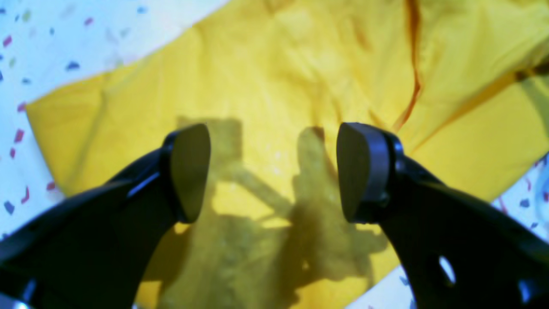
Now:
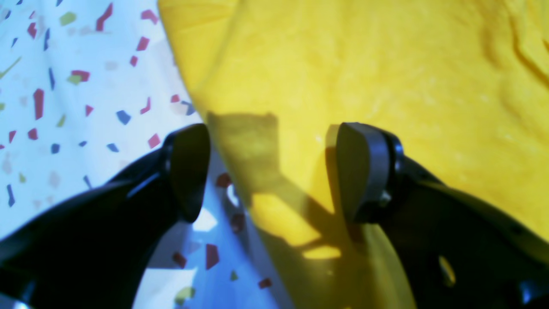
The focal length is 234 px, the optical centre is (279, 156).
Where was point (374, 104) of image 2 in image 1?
[228, 182]
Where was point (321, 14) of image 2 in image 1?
[176, 106]
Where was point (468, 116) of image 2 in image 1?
[303, 183]
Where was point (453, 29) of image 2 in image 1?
[287, 111]
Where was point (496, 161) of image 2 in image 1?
[325, 217]
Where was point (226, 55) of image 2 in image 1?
[91, 152]
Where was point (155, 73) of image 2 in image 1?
[22, 174]
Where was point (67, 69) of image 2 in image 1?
out of view
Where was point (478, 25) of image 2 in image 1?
[306, 106]
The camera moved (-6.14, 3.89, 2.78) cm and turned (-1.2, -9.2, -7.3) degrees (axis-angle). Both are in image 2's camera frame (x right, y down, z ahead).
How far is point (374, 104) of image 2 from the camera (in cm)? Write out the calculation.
Same point in image 1: (228, 182)
Lens distortion: small
Without the rotation = (228, 182) rotated by (1.2, 9.2, 7.3) degrees = (264, 172)
Parallax in x = 264 - 374 = -110 px
Pixels from centre = 264 - 279 = -15 px
Depth = (focal length * move right - pixels from centre * move ahead) / parallax = (234 * (-6.14) - (-15) * 2.78) / (-110) = (-1436.76 - (-41.7)) / (-110) = -1395.06 / (-110) = 12.7 cm
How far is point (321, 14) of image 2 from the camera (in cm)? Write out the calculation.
Same point in image 1: (176, 106)
Lens distortion: small
Without the rotation = (176, 106) rotated by (1.2, 9.2, 7.3) degrees = (225, 94)
Parallax in x = 225 - 321 = -96 px
Pixels from centre = 225 - 279 = -54 px
Depth = (focal length * move right - pixels from centre * move ahead) / parallax = (234 * (-6.14) - (-54) * 2.78) / (-96) = (-1436.76 - (-150.12)) / (-96) = -1286.64 / (-96) = 13.4 cm
